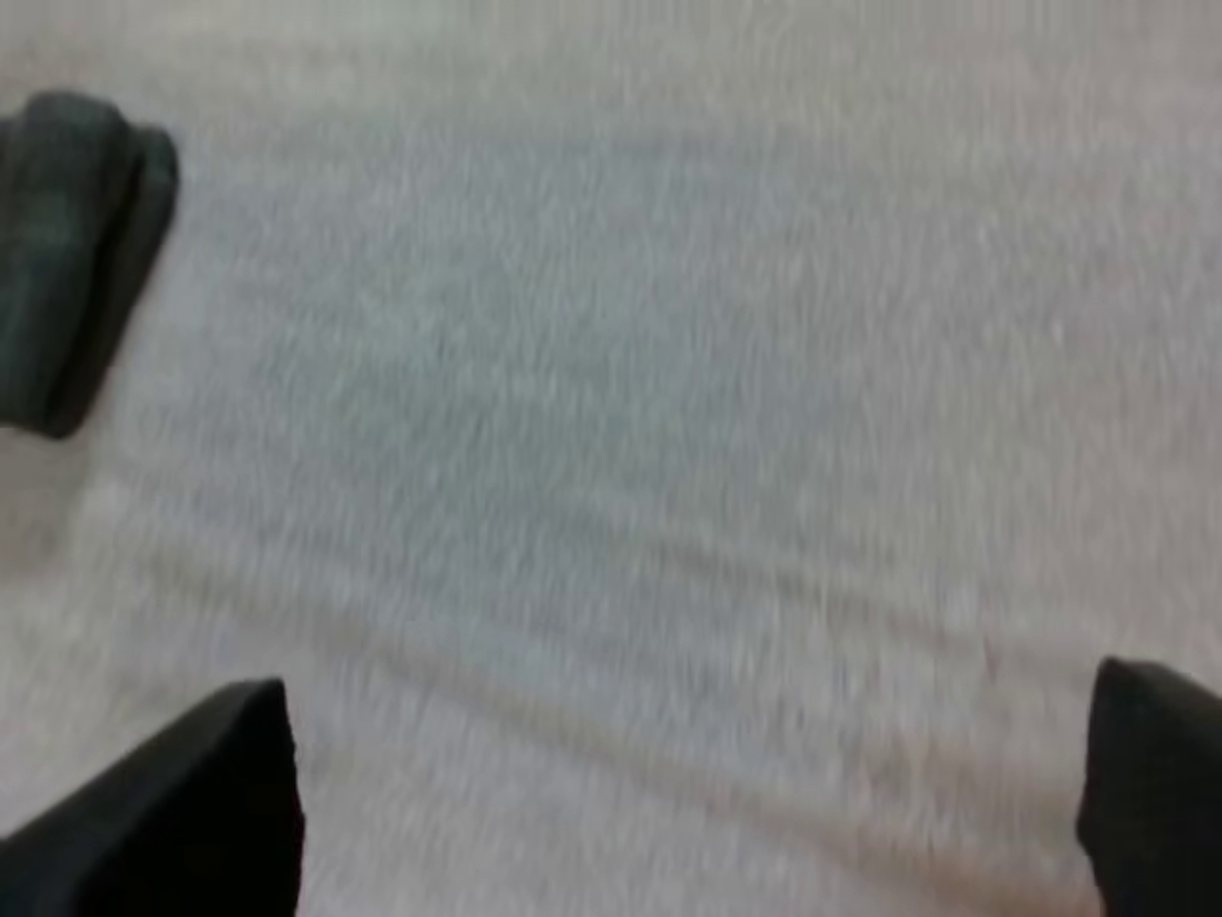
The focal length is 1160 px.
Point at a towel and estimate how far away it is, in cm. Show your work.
Location: (67, 241)
Edges: (89, 96), (89, 407)
Size in the image = 407 − 96 = 311 px
Actual size ≈ 14.7 cm
Distance = focal length × actual size / size in the image = 1160 × 14.7 / 311 = 54.8 cm
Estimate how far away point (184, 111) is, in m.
0.608
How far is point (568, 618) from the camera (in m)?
0.440
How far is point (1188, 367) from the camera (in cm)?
40.9
